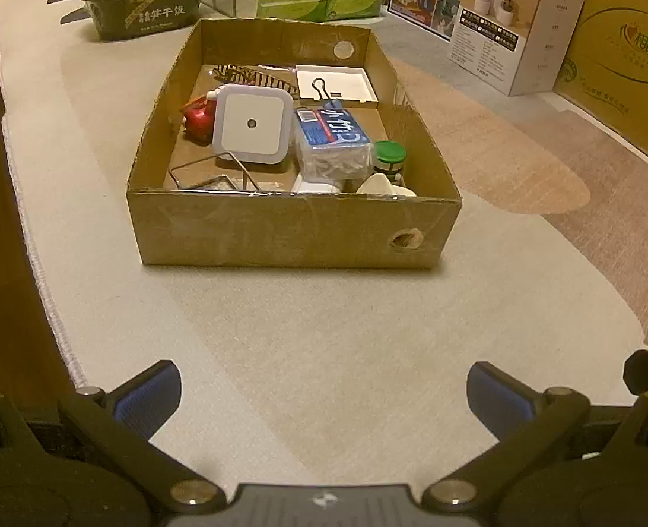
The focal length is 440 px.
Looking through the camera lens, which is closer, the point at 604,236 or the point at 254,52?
the point at 604,236

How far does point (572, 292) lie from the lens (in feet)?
1.046

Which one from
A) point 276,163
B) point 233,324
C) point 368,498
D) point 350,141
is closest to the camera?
point 368,498

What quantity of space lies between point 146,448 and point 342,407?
17.8 cm

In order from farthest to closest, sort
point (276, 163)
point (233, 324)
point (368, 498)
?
1. point (276, 163)
2. point (233, 324)
3. point (368, 498)

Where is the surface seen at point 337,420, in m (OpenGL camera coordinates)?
(0.007, -0.086, -0.232)

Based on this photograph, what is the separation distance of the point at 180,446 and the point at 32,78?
21.45 inches

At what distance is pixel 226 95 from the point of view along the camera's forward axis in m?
0.338

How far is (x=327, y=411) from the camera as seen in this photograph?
0.235m

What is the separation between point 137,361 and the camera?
0.786 feet

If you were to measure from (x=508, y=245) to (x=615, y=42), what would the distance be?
1.422ft

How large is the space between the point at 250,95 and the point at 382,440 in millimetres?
275

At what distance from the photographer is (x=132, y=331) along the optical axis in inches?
9.92

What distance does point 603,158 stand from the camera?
483mm

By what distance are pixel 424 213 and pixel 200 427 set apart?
0.603 feet

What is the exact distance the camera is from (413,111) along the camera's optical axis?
353mm

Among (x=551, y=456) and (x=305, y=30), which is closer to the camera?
(x=551, y=456)

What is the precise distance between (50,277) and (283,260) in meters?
0.169

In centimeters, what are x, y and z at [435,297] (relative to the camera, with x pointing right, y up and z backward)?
(7.7, -2.4, -29.8)

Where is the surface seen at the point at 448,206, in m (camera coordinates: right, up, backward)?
(0.079, 0.036, -0.270)

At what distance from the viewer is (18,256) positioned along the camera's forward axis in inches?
34.68

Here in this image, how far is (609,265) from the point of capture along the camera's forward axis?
348mm

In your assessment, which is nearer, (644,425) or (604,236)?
(644,425)
